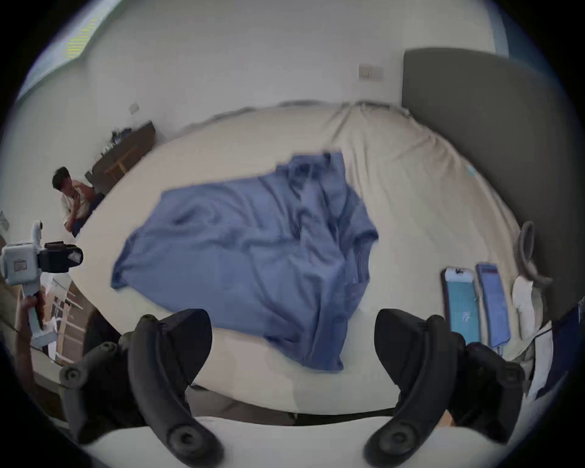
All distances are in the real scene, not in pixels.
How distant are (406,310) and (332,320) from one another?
110 millimetres

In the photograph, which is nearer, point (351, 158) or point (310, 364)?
point (310, 364)

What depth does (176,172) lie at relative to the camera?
0.56 m

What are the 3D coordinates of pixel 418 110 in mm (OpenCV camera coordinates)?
(769, -759, 689)

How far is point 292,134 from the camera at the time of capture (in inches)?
23.50

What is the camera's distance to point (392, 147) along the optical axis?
0.47 metres

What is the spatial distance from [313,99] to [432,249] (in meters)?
1.30

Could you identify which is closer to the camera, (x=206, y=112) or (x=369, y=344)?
(x=369, y=344)

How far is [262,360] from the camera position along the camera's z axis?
18.2 cm

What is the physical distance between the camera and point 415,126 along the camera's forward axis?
0.64 metres

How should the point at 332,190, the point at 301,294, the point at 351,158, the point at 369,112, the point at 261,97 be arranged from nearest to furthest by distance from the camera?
the point at 301,294 → the point at 332,190 → the point at 351,158 → the point at 369,112 → the point at 261,97

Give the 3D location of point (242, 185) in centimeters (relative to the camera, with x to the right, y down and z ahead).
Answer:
(-12.2, -12.1, 40.5)

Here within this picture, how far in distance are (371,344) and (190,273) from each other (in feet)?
1.00

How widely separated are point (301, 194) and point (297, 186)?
0.03 meters

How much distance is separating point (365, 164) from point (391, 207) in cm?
16.8

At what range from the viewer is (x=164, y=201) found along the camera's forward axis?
430mm

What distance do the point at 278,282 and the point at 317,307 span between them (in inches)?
2.59

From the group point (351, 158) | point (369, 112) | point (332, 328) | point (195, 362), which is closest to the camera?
point (195, 362)

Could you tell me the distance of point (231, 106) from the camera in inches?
43.61

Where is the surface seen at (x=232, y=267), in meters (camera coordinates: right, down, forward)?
(-0.098, 0.053, 0.269)

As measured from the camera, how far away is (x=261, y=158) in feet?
1.63

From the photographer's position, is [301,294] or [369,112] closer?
[301,294]

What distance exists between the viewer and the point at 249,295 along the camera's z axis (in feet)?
0.78
